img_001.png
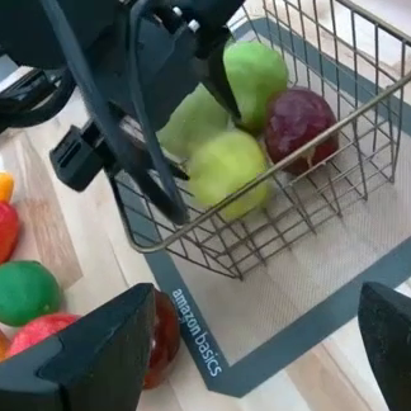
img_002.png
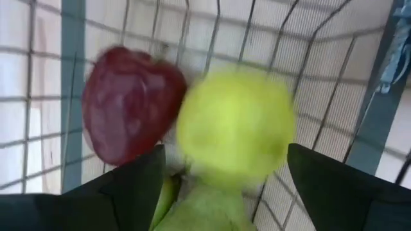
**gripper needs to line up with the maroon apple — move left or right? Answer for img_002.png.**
Left

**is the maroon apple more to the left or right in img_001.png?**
Right

